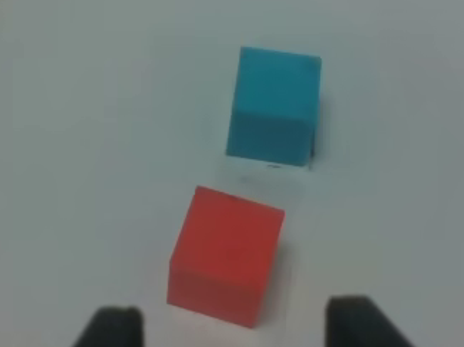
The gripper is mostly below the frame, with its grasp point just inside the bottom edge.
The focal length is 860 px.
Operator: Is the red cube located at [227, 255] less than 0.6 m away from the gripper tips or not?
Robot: Yes
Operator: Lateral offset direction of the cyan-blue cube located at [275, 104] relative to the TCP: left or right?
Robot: Right
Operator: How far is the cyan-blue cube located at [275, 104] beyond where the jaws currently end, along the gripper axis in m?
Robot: 0.283 m
